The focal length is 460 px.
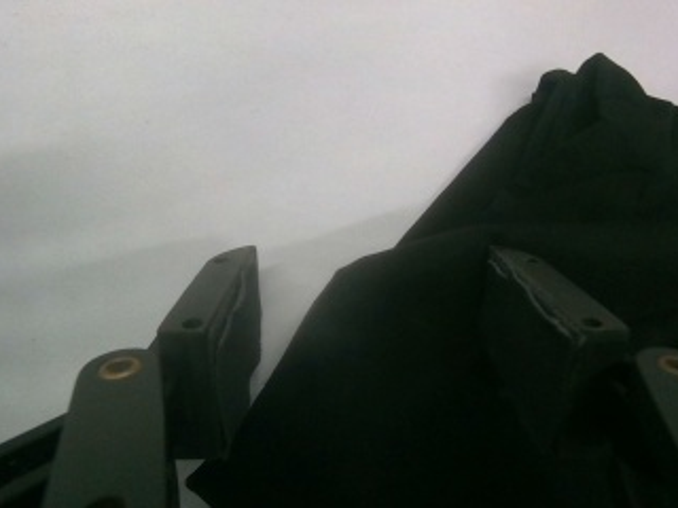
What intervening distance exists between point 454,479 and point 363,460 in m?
0.019

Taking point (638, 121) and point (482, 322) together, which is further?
point (638, 121)

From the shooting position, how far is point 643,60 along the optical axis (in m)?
0.169

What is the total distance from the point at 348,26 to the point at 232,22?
3.6 centimetres

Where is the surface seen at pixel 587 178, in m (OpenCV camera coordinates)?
(0.069, -0.021, 0.128)

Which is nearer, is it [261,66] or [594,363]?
[594,363]

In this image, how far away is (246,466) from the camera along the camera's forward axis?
0.088 meters

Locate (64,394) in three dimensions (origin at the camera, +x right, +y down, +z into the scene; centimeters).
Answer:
(-5.8, 3.0, 9.5)

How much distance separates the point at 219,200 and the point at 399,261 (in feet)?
0.161

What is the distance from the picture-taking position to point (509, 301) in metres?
0.090

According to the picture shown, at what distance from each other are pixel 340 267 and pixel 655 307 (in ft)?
0.281

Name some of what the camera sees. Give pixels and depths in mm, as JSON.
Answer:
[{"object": "garment", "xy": [619, 191], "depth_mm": 131}]

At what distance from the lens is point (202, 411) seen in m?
0.069

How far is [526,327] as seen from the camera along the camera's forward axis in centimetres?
8.4

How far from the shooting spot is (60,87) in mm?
118

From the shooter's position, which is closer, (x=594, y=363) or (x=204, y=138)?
(x=594, y=363)

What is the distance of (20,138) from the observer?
111mm

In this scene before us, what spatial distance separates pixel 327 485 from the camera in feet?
0.294
